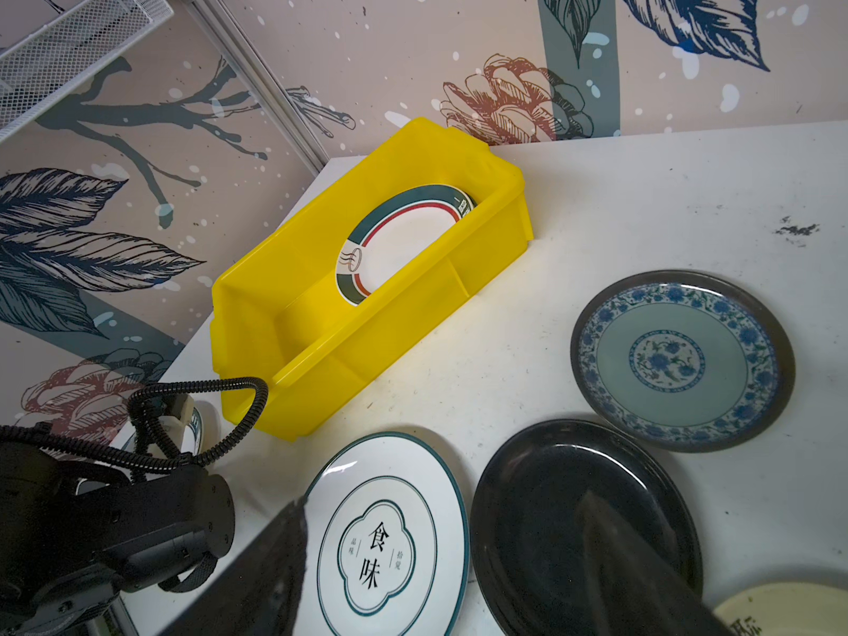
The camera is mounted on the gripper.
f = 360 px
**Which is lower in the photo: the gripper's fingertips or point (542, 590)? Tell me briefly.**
In the photo, point (542, 590) appears lower than the gripper's fingertips.

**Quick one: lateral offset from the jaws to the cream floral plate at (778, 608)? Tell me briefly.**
Roughly 7.5 inches to the right.

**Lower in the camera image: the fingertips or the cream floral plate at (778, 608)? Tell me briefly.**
In the camera image, the cream floral plate at (778, 608) appears lower than the fingertips.

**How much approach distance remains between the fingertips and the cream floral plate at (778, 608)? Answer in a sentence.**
I'd say 2.0 inches.

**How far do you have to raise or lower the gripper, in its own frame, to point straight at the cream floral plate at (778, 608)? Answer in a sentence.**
Go 5.7 inches down.

